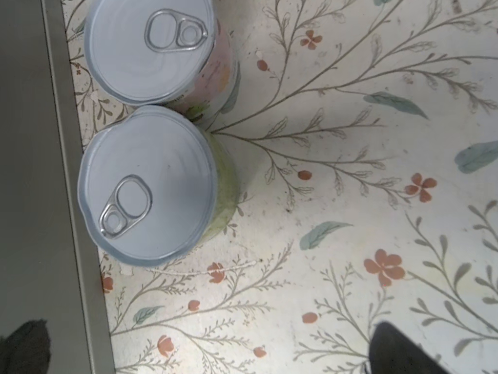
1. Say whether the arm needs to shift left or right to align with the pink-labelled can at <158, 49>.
left
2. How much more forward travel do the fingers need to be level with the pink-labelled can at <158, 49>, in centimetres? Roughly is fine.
roughly 11 centimetres
